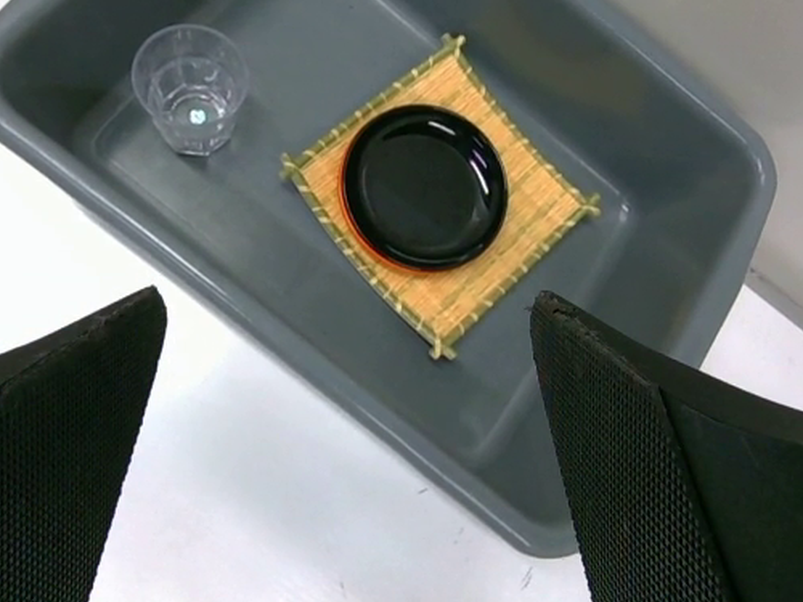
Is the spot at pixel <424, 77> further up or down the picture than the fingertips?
In the picture, the spot at pixel <424, 77> appears further up.
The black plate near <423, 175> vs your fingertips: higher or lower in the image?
The black plate near <423, 175> is higher in the image.
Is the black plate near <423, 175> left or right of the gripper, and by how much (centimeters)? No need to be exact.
Roughly 5 cm to the right.
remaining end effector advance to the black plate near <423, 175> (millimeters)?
Close to 316 mm.
